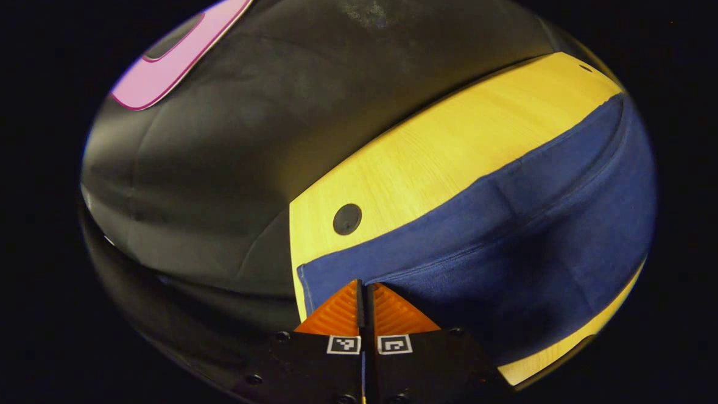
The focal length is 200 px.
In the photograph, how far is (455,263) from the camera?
15.0cm

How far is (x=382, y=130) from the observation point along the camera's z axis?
319 millimetres

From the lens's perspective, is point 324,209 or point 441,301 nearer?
point 441,301

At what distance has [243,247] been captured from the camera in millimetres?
437

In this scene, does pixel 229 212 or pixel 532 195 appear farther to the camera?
pixel 229 212

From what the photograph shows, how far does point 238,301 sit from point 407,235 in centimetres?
63.2

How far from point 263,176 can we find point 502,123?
40.0 cm

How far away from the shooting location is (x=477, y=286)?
0.127 meters

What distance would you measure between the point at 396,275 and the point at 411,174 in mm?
147

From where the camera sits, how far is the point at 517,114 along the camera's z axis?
184mm

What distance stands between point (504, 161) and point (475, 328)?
203 millimetres

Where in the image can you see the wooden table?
(440, 144)

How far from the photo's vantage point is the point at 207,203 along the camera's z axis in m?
0.310

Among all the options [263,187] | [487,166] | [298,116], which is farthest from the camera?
[263,187]

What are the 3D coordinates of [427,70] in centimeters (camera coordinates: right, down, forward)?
(10.5, -23.5, 22.7)

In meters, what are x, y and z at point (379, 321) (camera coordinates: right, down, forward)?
(0.010, 0.072, 0.085)

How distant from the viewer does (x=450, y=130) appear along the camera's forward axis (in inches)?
9.63

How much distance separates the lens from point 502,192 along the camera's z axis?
0.152 meters
